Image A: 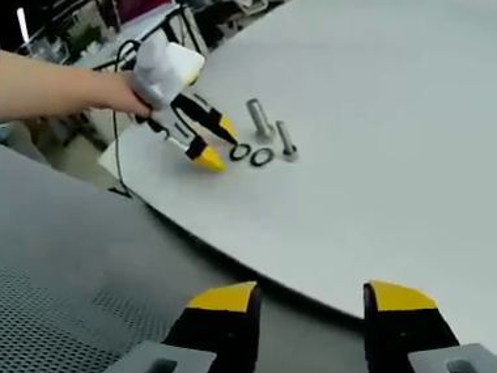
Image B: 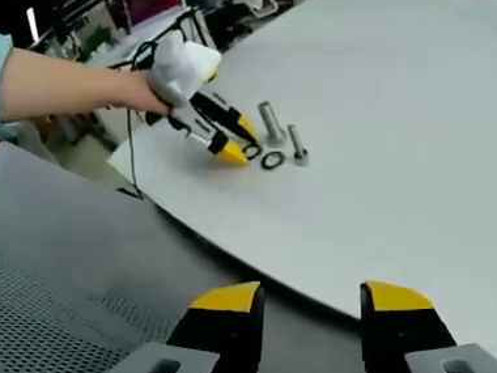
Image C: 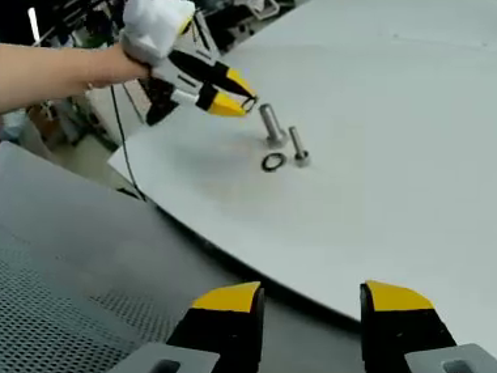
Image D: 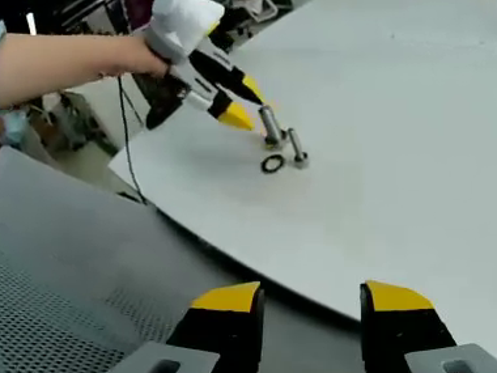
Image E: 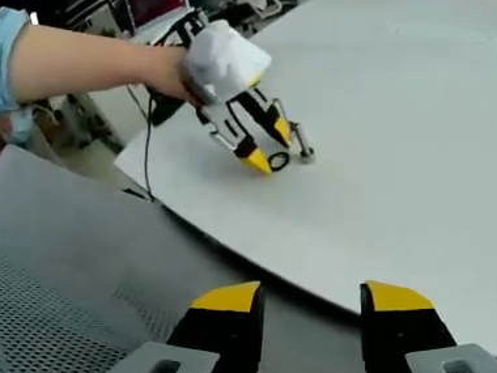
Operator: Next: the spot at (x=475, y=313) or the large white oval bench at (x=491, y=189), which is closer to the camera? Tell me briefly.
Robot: The spot at (x=475, y=313), it seems.
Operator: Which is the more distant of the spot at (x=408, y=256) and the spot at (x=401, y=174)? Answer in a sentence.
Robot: It's the spot at (x=401, y=174).
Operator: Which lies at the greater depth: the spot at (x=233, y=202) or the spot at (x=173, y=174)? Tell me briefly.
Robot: The spot at (x=173, y=174).
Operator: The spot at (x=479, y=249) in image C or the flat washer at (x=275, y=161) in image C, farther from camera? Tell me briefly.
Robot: Farther: the flat washer at (x=275, y=161) in image C
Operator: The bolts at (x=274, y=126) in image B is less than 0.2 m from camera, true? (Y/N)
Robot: N
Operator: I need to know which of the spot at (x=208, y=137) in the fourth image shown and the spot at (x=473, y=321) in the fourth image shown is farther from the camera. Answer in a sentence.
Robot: I'd go with the spot at (x=208, y=137) in the fourth image shown.
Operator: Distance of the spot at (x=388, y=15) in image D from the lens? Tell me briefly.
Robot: Looks like 0.621 m.
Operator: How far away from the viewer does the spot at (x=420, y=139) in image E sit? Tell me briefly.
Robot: Roughly 0.300 m.
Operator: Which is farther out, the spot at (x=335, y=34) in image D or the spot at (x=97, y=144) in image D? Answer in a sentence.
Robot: My answer is the spot at (x=97, y=144) in image D.
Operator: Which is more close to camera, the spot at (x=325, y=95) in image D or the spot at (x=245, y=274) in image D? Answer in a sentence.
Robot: That would be the spot at (x=245, y=274) in image D.
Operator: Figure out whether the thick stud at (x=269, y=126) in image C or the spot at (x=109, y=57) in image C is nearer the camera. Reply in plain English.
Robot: The spot at (x=109, y=57) in image C, by the look of it.
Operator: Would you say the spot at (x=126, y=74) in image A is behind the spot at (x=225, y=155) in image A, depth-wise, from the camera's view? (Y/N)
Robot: N
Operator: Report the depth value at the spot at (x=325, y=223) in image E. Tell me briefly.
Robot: 0.292 m, roughly.
